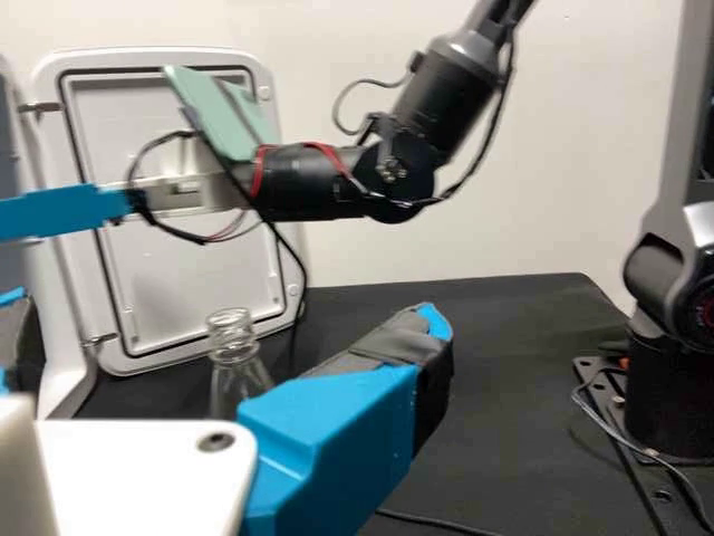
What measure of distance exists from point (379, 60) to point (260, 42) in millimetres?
169

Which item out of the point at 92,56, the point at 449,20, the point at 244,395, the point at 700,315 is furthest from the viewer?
the point at 449,20

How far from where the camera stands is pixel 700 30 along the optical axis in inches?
11.38

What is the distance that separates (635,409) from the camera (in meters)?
0.367

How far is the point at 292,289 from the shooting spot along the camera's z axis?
68.4 cm

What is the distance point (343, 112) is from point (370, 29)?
0.376 ft

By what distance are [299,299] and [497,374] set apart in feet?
0.962

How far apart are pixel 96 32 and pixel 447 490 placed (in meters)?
0.735

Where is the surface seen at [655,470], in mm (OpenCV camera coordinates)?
(205, 137, 346)

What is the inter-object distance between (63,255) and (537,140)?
630 millimetres

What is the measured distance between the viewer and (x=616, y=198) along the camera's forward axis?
0.748 meters

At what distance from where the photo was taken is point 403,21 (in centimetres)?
69.2

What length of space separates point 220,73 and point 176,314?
0.290m

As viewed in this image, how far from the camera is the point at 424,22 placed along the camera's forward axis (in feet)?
2.269

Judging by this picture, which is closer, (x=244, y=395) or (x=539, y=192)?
(x=244, y=395)

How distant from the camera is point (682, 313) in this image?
1.001 feet

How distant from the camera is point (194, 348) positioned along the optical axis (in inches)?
24.50

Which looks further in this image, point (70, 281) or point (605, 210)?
point (605, 210)

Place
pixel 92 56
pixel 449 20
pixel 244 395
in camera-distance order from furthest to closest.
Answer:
pixel 449 20, pixel 92 56, pixel 244 395

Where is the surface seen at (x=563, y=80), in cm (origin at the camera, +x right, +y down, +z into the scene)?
(29.3, -26.3, 70.6)

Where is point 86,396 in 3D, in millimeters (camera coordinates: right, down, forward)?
(-294, 140, 554)

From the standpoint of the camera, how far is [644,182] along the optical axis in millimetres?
742

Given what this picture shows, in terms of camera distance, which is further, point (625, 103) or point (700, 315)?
point (625, 103)
